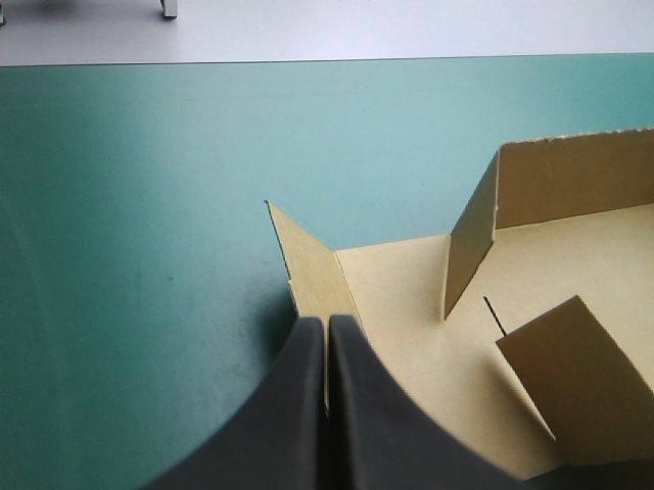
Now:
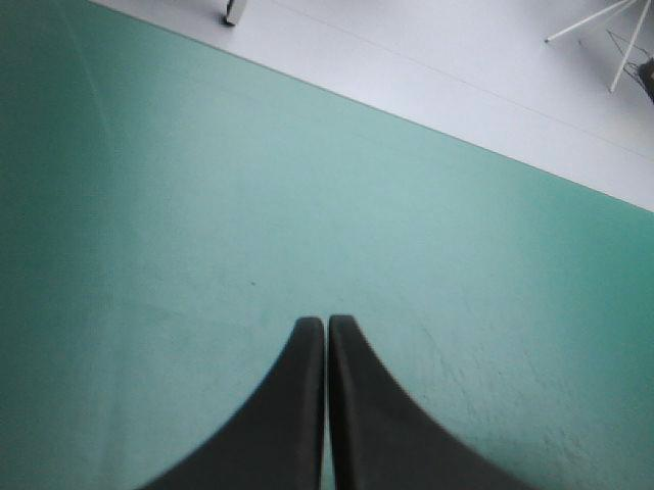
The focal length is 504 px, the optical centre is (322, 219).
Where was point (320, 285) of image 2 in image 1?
[242, 255]
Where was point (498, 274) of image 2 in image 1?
[431, 180]
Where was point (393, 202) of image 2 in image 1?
[307, 150]
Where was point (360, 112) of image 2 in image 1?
[256, 74]
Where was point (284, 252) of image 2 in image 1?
[200, 237]
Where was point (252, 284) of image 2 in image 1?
[173, 277]
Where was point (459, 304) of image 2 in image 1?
[392, 224]
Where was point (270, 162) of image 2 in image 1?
[170, 157]
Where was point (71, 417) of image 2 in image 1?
[22, 447]
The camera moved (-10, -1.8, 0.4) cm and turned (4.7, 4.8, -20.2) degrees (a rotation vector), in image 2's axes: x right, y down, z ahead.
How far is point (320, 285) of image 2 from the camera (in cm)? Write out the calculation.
Same point in image 1: (242, 255)
Lens distortion: small
Corrected for the turn = (242, 255) rotated by (-4.7, -4.8, 20.2) degrees = (183, 259)
Parallax in x = 183 − 320 = -137 px
Pixels from centre = 183 − 322 = -139 px
Depth = (focal length × move right − pixels from centre × move ahead) ÷ parallax = (504 × (-10) − (-139) × 0.4) ÷ (-137) = (-5040 − (-55.6)) ÷ (-137) = -4984.4 ÷ (-137) = 36.4 cm
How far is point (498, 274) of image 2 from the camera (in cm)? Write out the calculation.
Same point in image 1: (431, 180)
Lens distortion: small
Corrected for the turn = (431, 180) rotated by (-4.7, -4.8, 20.2) degrees = (388, 253)
Parallax in x = 388 − 498 = -110 px
Pixels from centre = 388 − 322 = 66 px
Depth = (focal length × move right − pixels from centre × move ahead) ÷ parallax = (504 × (-10) − 66 × 0.4) ÷ (-110) = (-5040 − 26.4) ÷ (-110) = -5066.4 ÷ (-110) = 46.1 cm
